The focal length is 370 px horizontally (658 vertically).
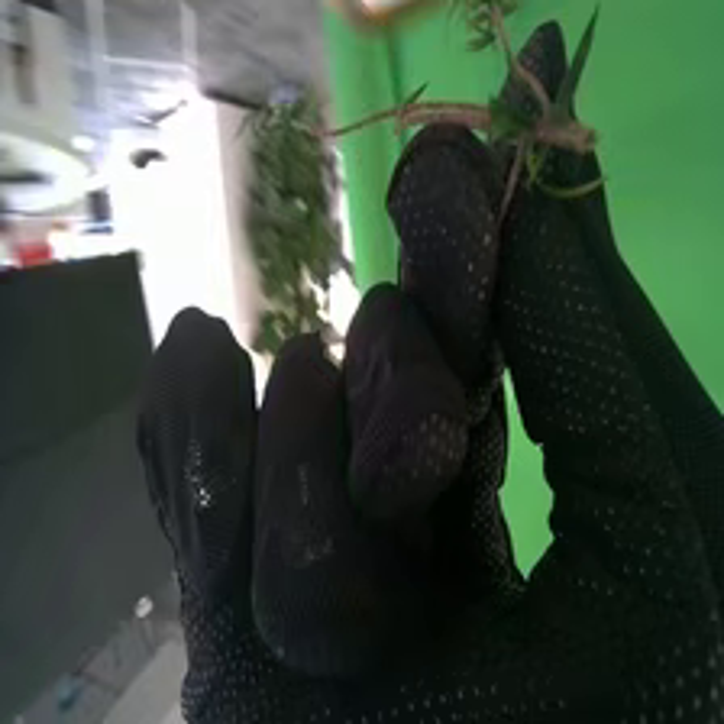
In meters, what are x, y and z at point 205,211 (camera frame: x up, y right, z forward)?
(0.628, -1.210, 2.746)

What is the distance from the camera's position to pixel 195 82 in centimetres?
236.6

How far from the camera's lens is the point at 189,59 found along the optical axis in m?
2.15

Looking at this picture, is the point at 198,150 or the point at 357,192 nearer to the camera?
the point at 357,192

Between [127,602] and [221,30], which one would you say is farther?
[221,30]

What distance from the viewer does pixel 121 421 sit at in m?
0.63

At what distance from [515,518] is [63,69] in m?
2.23

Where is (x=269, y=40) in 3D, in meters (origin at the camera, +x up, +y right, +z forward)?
(1.063, -0.567, 2.152)

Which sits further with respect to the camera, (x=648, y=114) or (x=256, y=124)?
(x=256, y=124)

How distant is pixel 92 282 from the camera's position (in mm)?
613

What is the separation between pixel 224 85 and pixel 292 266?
0.87 m

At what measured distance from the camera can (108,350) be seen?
62.2cm

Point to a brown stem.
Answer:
[454,114]

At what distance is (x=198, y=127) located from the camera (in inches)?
105.44

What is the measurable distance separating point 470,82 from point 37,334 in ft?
3.80

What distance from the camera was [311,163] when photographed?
289.8 cm

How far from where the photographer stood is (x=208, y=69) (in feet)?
7.45

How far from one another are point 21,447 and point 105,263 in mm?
201
